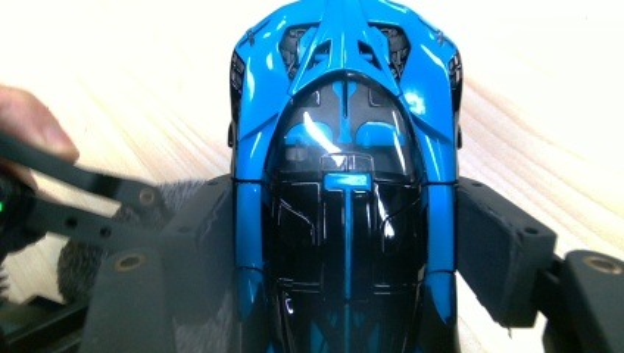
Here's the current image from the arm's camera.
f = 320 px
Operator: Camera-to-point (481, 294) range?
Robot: about 2.9 inches
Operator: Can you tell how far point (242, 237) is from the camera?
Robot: about 3.1 inches
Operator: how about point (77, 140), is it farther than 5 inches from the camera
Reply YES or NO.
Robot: YES
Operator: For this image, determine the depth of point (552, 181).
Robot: about 6.8 inches
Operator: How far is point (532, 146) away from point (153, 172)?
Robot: about 9.0 inches
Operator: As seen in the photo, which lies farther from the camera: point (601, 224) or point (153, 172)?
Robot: point (153, 172)
